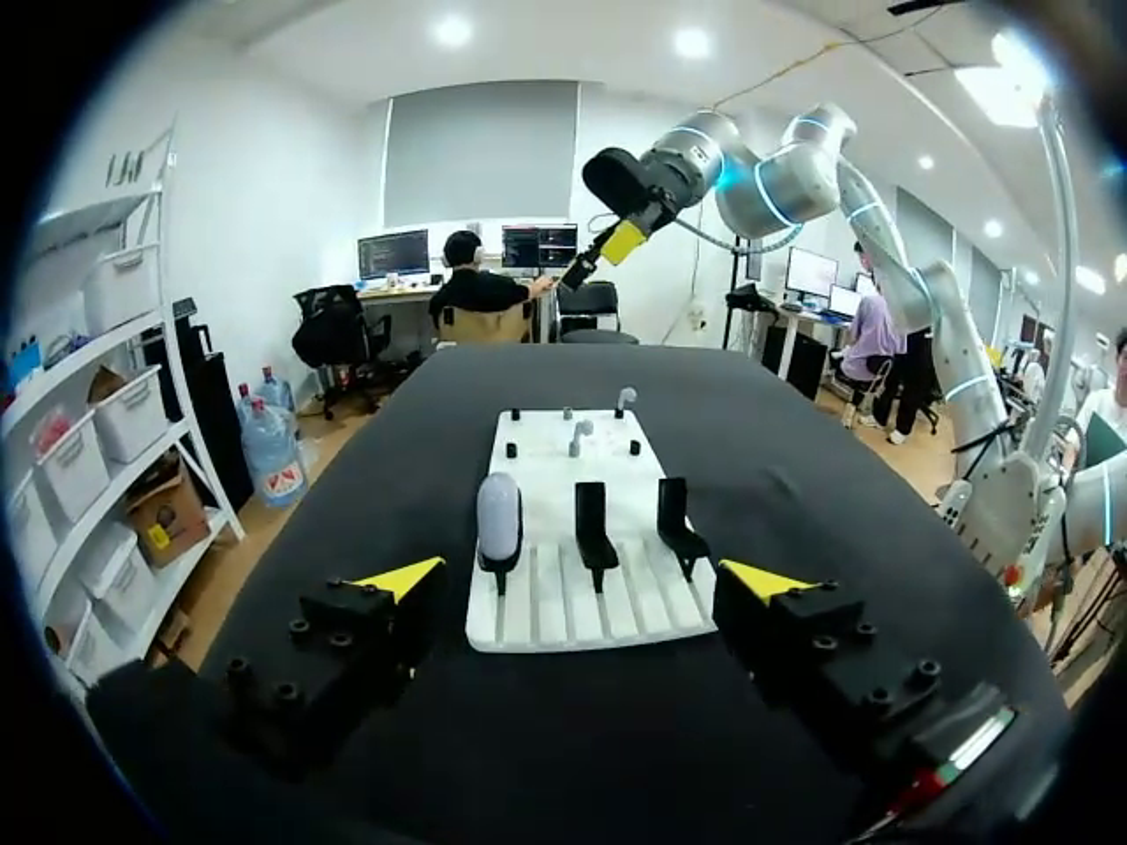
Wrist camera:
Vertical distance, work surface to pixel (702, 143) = 0.361m
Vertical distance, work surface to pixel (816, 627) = 0.139m
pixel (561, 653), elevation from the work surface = 0.000m
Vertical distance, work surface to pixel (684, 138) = 0.363m
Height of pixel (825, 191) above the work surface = 0.316m
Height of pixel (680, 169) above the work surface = 0.310m
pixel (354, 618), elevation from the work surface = 0.129m
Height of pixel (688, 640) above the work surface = 0.000m
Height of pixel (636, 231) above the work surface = 0.216m
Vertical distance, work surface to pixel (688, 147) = 0.347m
